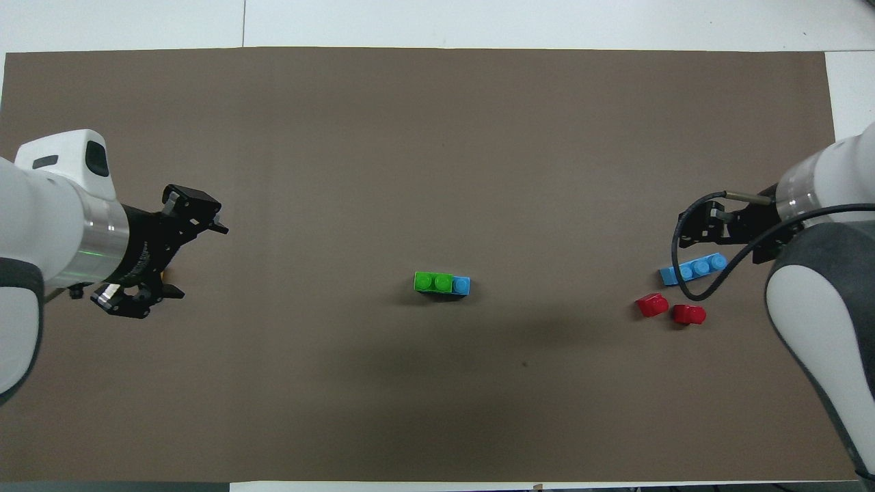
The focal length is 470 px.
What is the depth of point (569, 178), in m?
0.88
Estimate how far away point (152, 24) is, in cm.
91.6
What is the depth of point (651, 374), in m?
0.84
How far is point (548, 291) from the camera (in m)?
0.85
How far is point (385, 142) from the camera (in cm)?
88.1
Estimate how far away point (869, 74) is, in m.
0.89
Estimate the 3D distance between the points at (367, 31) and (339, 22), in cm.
5.9
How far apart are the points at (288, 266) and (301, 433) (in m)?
0.29
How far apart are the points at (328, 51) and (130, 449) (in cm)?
79.7
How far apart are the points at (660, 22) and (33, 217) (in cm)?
101.2
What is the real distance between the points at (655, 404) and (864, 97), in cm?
70.3
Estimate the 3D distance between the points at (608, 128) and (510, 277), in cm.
33.8
